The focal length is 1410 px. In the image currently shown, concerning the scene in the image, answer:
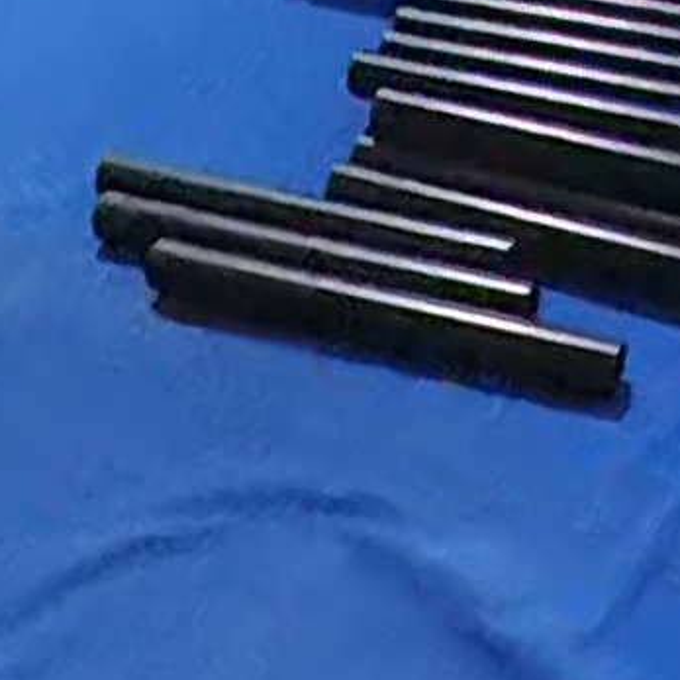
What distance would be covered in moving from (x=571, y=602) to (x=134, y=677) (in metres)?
0.156

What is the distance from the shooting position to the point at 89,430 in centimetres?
59.4

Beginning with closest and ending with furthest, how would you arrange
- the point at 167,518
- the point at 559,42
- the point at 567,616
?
the point at 567,616 → the point at 167,518 → the point at 559,42

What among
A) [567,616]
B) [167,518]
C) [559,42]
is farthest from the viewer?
[559,42]

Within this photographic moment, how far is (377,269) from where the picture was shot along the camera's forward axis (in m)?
0.626

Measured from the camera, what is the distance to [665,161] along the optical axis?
62.6 cm

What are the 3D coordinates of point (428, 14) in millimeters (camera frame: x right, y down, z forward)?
(45, -168, 719)

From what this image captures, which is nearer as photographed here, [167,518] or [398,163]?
[167,518]

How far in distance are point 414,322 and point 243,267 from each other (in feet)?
0.273

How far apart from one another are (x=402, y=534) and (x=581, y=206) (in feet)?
0.613

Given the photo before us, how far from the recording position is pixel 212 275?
630 millimetres

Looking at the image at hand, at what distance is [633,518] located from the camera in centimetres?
52.9

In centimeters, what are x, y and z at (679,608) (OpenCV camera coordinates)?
(12.2, 9.7, 50.1)

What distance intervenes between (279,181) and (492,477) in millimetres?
205

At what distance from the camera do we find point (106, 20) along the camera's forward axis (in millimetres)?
808

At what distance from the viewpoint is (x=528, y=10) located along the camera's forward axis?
2.371 ft

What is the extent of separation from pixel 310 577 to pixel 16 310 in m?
0.223

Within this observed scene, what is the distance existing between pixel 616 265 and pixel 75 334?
0.242m

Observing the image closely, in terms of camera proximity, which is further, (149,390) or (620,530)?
(149,390)

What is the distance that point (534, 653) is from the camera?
1.601ft

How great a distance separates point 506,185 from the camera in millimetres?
638

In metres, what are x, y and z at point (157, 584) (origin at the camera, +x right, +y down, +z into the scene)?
(-0.067, 0.090, 0.531)
